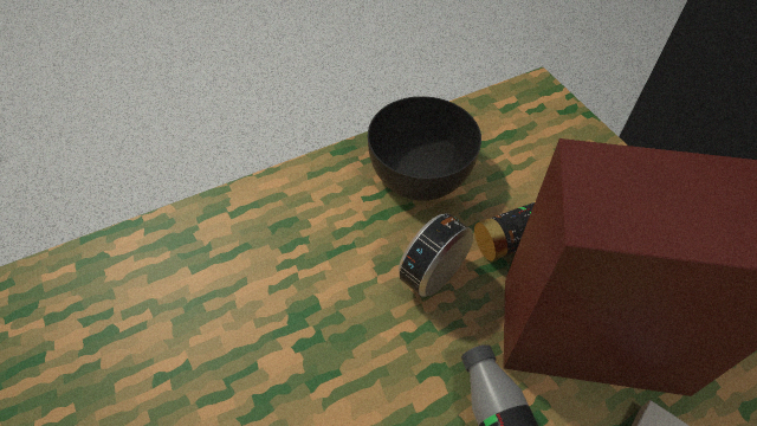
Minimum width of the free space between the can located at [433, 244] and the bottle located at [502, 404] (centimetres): 7.0
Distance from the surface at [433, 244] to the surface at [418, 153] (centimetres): 20.3
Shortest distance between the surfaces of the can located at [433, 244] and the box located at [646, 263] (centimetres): 4.5
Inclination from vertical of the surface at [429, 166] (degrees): 90
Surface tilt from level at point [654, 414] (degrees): 0
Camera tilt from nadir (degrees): 36
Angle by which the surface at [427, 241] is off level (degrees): 22
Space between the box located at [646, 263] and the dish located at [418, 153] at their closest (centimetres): 11.6
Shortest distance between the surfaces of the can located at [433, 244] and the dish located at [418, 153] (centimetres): 5.1
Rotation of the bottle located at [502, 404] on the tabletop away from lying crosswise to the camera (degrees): 73
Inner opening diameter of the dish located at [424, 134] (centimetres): 13.0
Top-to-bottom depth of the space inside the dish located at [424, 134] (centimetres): 5.3
